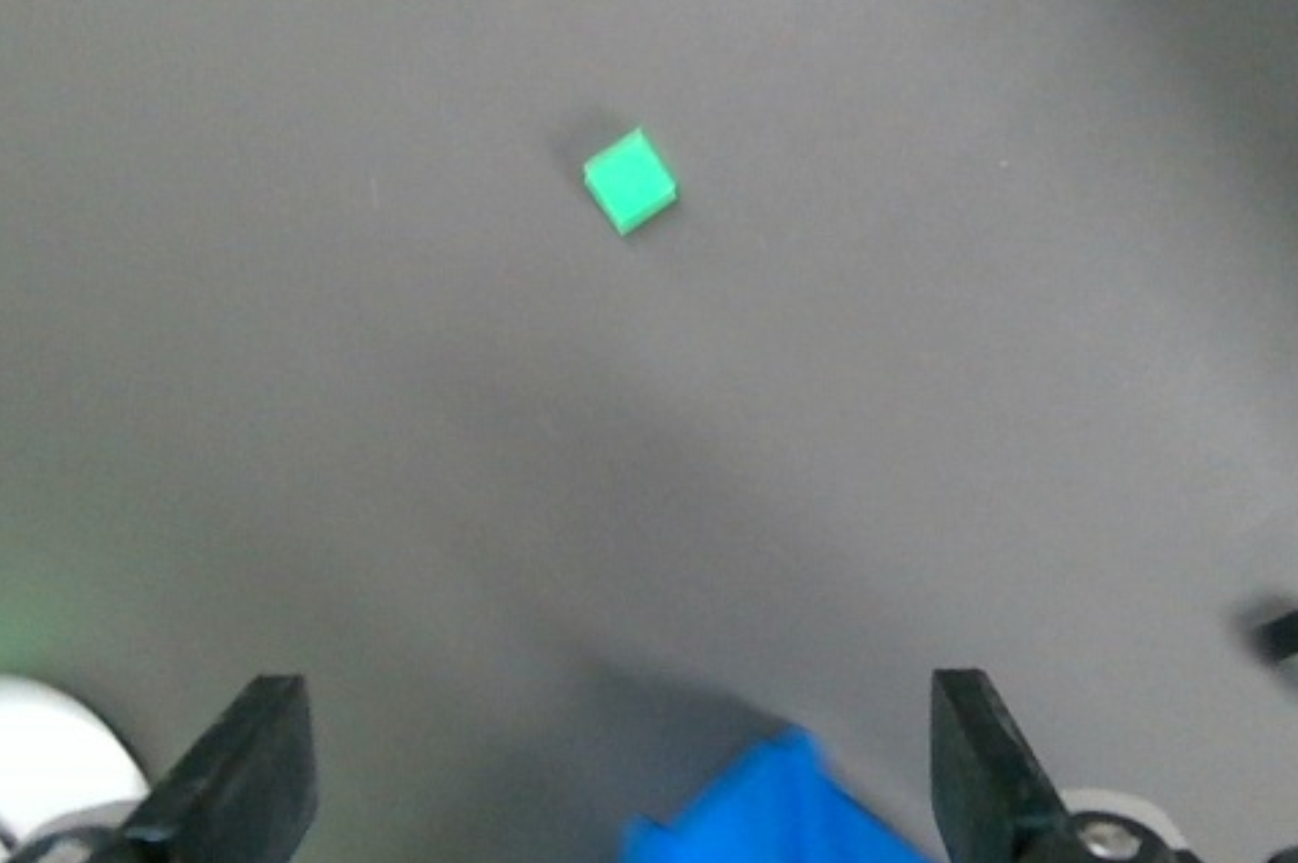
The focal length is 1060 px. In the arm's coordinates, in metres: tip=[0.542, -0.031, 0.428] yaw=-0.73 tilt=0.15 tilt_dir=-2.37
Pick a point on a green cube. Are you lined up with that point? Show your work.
Green cube: pixel (632, 181)
Going straight down, the gripper lands at: (679, 271)
Offset right in the image ≈ -0.023 m
Offset up in the image ≈ 0.052 m
Image right, in the arm's axes = (cos(yaw), sin(yaw)) = (cos(-0.73), sin(-0.73)) = (0.745, -0.667)
Image up, in the arm's axes = (-sin(yaw), cos(yaw)) = (0.667, 0.745)
Move = offset right × image right + offset up × image up = -0.023 × (0.745, -0.667) + 0.052 × (0.667, 0.745) = (0.018, 0.054) m
Target = tip + move = (0.542, -0.031) + (0.018, 0.054) = (0.560, 0.023) m
Distance to move = √(0.018² + 0.054²) = 0.057 m
Lined up (within 0.02 m)? 0.057 ≥ 0.02, so no
